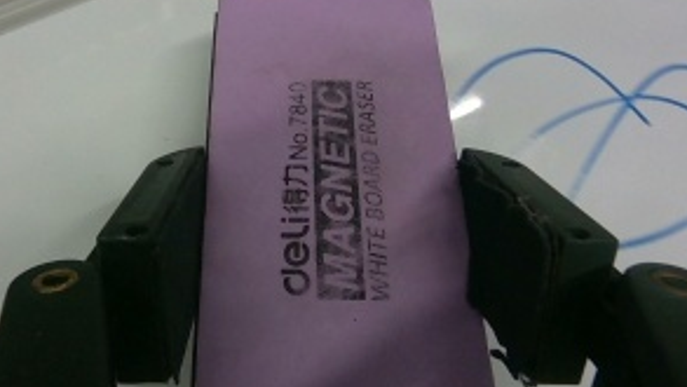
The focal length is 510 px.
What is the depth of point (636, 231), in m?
0.12
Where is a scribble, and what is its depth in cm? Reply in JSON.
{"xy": [624, 102], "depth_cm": 14.0}
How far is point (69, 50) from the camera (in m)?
0.15
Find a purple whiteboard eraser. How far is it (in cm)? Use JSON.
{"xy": [343, 364], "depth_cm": 7.8}
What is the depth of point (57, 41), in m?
0.15
